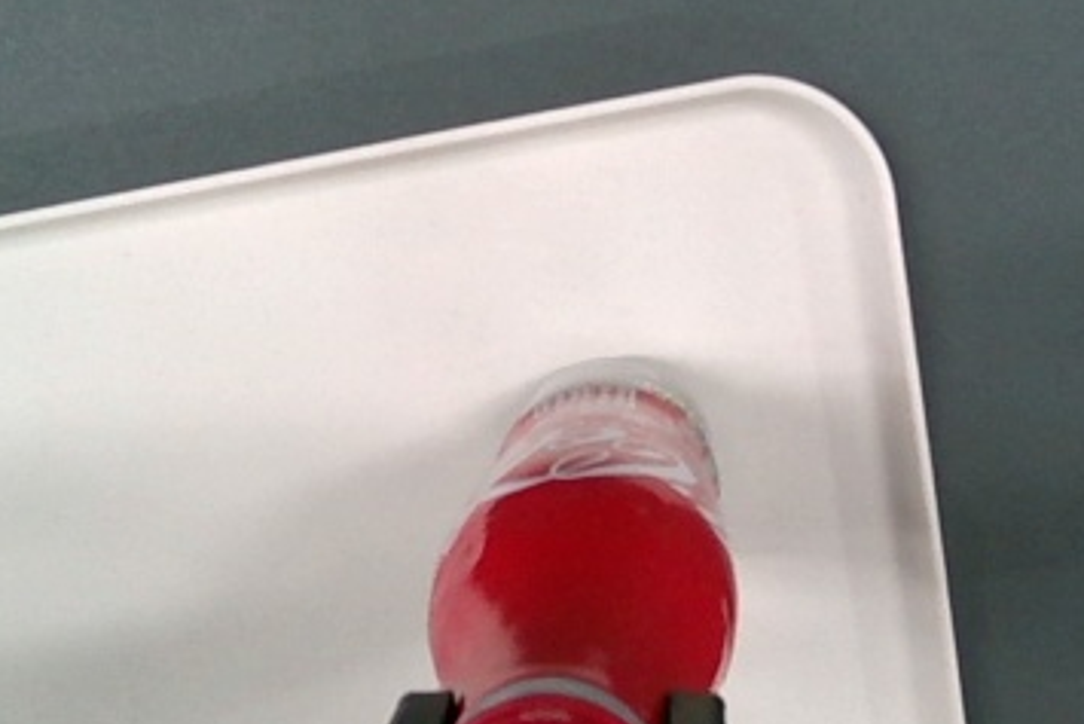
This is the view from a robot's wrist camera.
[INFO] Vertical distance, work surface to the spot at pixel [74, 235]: 0.0 centimetres
